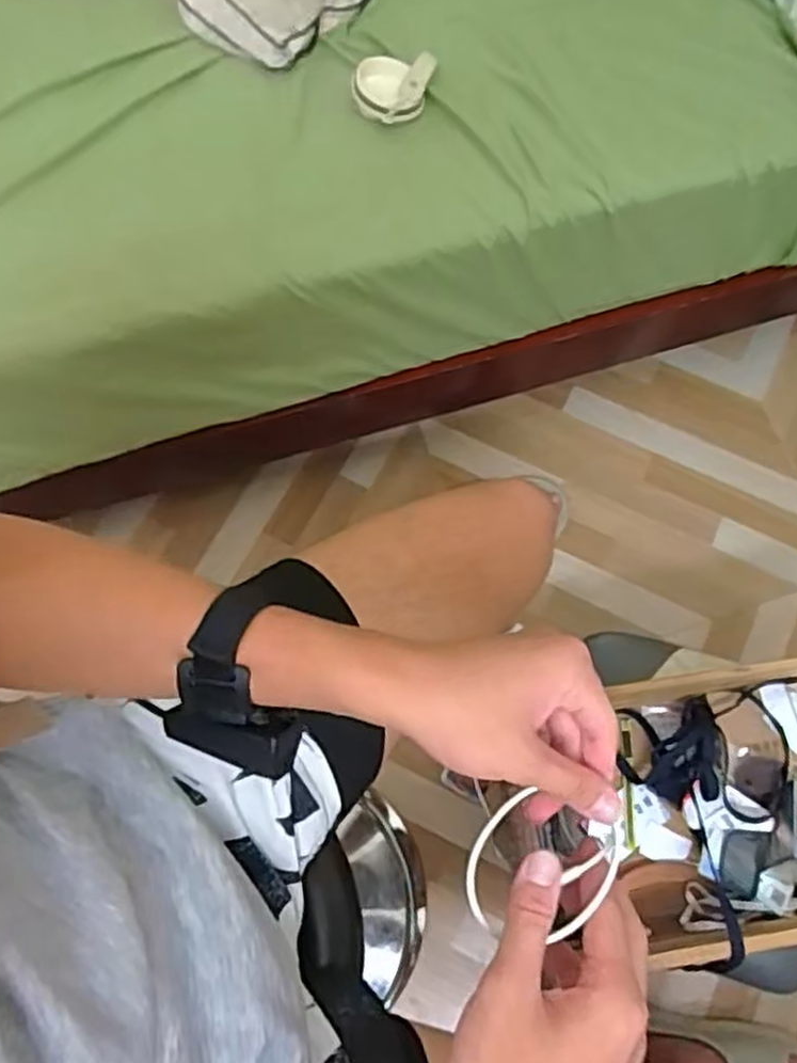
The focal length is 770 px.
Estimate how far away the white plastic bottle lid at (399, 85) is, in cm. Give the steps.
Opposite edges: (351, 83), (431, 82)
True span ≈ 9.8 cm
Apparent span = √((431 − 351)² + (83 − 82)²) = 80 px
Distance from the camera = focal length × true span / apparent span = 770 × 9.8 / 80 = 94.3 cm
